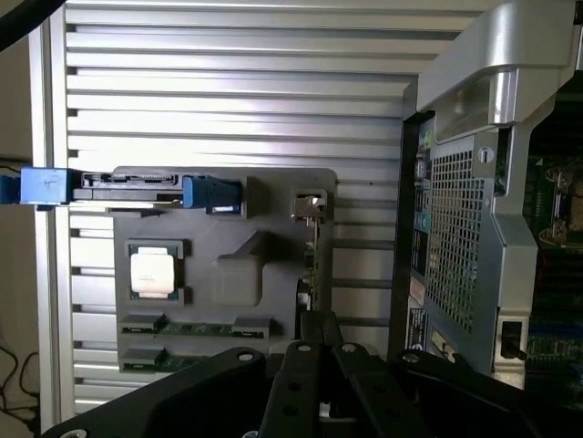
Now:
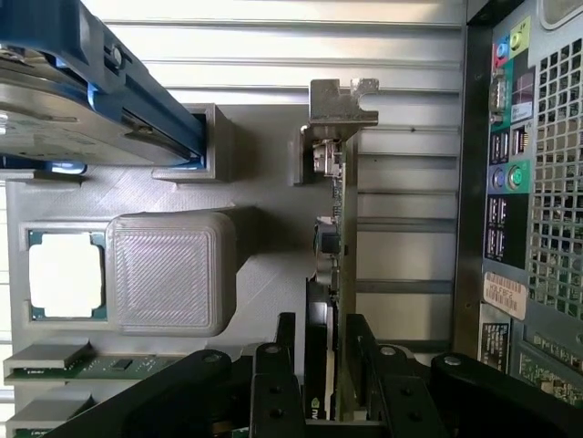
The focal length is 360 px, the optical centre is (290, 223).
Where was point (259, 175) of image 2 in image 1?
[271, 212]
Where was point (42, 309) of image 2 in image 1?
[137, 293]
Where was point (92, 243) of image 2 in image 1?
[168, 253]
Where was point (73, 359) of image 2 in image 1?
[156, 323]
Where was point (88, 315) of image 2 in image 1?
[165, 297]
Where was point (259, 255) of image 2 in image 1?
[271, 263]
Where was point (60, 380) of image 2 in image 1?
[151, 335]
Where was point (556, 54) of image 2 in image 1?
[440, 158]
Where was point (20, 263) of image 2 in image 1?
[124, 264]
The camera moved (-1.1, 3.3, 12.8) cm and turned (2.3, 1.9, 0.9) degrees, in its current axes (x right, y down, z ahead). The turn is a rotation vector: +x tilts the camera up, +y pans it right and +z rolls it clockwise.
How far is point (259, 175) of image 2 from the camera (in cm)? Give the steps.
Same point in image 1: (271, 212)
Lens distortion: small
Without the rotation = (271, 212) rotated by (-2.3, -1.9, -0.9) degrees = (259, 227)
Disparity in y = 227 - 175 = 52 px
Pixels from centre = 227 - 223 = 4 px
Depth = (focal length × move down - pixels from centre × move ahead) / disparity = (360 × 3.3 - 4 × 12.8) / 52 = (1188 - 51.2) / 52 = 1136.8 / 52 = 21.9 cm
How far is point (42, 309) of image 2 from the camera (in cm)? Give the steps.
Same point in image 1: (137, 293)
Lens distortion: small
Without the rotation = (137, 293) rotated by (-2.3, -1.9, -0.9) degrees = (123, 312)
Disparity in x = 123 - 42 = 81 px
Pixels from centre = 123 - 290 = -167 px
Depth = (focal length × move right - pixels from centre × move ahead) / disparity = (360 × (-1.1) - (-167) × 12.8) / 81 = (-396 - (-2137.6)) / 81 = 1741.6 / 81 = 21.5 cm
